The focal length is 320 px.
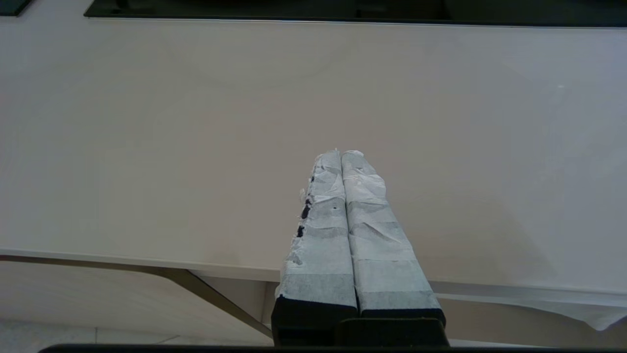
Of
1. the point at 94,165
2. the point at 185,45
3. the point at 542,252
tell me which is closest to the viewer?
the point at 542,252

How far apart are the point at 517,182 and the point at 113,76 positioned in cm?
39.8

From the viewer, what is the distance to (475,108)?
29.4 cm

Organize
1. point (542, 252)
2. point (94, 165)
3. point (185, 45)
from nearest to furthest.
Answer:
point (542, 252), point (94, 165), point (185, 45)

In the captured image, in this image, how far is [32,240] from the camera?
240 mm

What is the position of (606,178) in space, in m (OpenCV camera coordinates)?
(0.234, -0.001, 0.252)

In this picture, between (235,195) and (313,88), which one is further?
(313,88)

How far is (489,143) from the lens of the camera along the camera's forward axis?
10.79 inches

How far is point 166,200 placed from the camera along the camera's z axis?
0.255 m

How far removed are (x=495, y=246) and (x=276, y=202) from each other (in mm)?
166

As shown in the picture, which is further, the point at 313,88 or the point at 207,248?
the point at 313,88

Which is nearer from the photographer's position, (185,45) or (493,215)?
(493,215)

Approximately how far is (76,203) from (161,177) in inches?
2.74

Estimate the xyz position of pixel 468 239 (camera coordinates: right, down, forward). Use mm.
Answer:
(112, 43, 232)

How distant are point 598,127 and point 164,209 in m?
0.377

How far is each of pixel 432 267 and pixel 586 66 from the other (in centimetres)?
27.3

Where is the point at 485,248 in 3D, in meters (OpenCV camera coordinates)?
(0.123, 0.049, 0.228)

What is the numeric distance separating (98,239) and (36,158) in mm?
113

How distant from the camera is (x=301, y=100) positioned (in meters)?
0.306

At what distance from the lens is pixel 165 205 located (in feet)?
0.831

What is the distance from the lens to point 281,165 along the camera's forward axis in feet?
0.881

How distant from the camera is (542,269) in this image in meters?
0.219

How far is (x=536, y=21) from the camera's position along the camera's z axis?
347 mm
